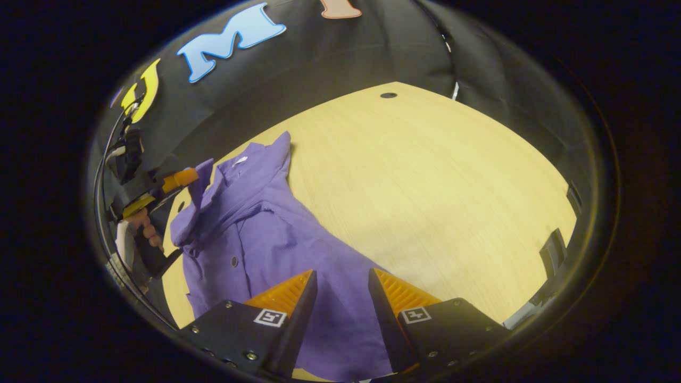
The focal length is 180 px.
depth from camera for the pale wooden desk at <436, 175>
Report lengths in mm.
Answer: 224 mm.
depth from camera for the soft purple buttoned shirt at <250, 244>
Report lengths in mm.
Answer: 234 mm.
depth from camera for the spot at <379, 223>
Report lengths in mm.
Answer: 208 mm.
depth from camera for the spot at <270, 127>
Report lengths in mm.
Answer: 547 mm.
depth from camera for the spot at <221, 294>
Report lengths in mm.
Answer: 180 mm.
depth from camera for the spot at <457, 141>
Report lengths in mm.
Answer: 251 mm.
